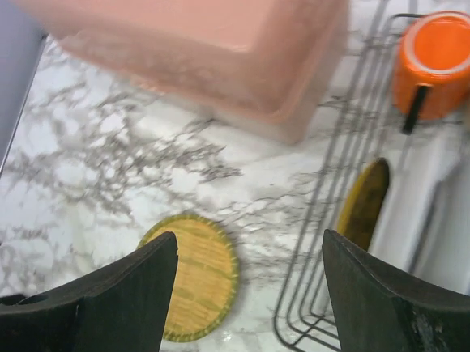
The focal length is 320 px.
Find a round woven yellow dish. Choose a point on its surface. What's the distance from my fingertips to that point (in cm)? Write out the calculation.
Where the fingertips would meet: pixel (248, 238), depth ≈ 14.9 cm
Round woven yellow dish: pixel (206, 282), depth ≈ 44.9 cm
Ahead = object depth − fingertip depth = 44.9 − 14.9 = 30.0 cm
Right of the fingertips ≈ -7.2 cm
Down from the fingertips ≈ 10.3 cm
Straight-line distance = √(ahead² + right² + down²) = √(30.0² + (-7.2)² + 10.3²) = 32.5 cm
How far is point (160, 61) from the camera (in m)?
0.369
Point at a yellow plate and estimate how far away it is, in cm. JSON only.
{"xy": [362, 205], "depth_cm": 29.4}
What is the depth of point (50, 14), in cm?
40.7
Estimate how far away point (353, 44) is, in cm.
47.1
